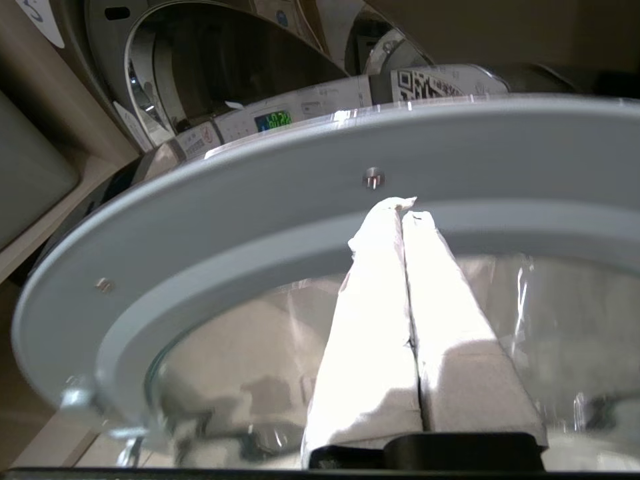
(1) Depth estimate for point (x=32, y=307), please. Give it in centimeters. Reply in plain English.
Solution: Roughly 25.0 centimeters.
(2) how far point (x=74, y=155) from point (x=23, y=149)
Give it in centimeters. Reply in plain English.
Solution: roughly 9.5 centimeters
(3) How far do you reckon point (x=13, y=171) is from point (x=52, y=319) in centimeters? Reply in plain English.
Solution: Looks like 76.8 centimeters.
(4) Depth of point (x=16, y=182) from the viewer in centimeters? Reply in plain English.
Solution: I'd say 88.1 centimeters.
(5) How far away from the viewer does point (x=23, y=149) sit in centimeters? Reply in plain English.
Solution: Point (x=23, y=149) sits about 88.4 centimeters away.
(6) Note to self: check how much farther point (x=74, y=155) is from the camera than point (x=27, y=343). Give it in centimeters. Reply in plain English.
Solution: 69.5 centimeters farther.
(7) Give the depth of point (x=52, y=319) relative to the camera. Give it in centimeters. Reply in plain English.
Solution: Depth: 25.8 centimeters.
